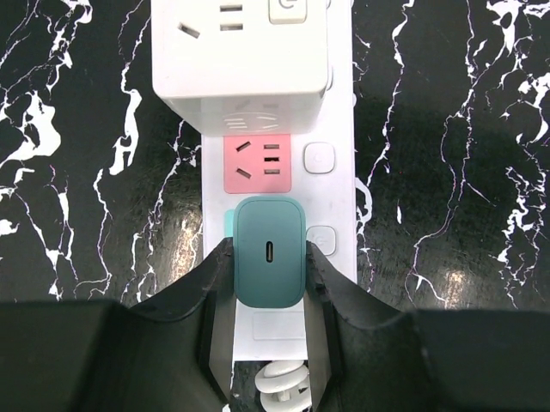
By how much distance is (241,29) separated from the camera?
0.355ft

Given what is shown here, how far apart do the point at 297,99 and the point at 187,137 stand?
102mm

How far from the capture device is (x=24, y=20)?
7.84 inches

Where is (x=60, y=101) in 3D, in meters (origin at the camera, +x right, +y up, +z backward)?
(-0.129, 0.065, -0.199)

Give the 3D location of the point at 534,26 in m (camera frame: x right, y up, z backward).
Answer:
(0.154, 0.109, -0.198)

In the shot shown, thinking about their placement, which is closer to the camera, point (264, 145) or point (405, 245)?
point (264, 145)

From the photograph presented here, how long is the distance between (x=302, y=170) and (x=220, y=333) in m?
0.101

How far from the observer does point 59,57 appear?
199 mm

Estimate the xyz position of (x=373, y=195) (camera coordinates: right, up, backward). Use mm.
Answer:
(57, 8, -198)

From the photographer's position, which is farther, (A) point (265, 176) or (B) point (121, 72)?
(B) point (121, 72)

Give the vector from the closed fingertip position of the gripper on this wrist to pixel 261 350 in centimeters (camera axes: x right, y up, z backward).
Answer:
(-0.6, -5.4, -2.5)

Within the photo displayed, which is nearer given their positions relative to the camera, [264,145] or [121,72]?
[264,145]

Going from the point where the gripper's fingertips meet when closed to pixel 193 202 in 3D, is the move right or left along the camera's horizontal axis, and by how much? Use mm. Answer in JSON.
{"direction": "left", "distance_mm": 47}

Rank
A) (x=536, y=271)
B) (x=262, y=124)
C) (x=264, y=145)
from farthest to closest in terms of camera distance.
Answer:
(x=536, y=271), (x=264, y=145), (x=262, y=124)

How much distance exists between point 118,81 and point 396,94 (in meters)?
0.166

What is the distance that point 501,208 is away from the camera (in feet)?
0.650

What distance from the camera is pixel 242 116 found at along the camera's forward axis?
134mm

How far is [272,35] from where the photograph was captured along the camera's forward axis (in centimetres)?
10.7

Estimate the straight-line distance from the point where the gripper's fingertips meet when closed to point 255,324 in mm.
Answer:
47

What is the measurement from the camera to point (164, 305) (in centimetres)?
7.7

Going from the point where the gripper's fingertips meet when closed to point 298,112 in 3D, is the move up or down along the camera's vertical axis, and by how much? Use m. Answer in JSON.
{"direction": "up", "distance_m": 0.058}

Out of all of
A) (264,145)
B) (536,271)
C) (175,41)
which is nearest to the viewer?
(175,41)

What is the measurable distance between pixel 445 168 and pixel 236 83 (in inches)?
5.74

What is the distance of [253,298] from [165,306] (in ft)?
0.185

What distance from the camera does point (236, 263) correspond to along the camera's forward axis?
0.424 feet

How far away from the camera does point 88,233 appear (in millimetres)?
199

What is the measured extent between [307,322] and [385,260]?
80 mm
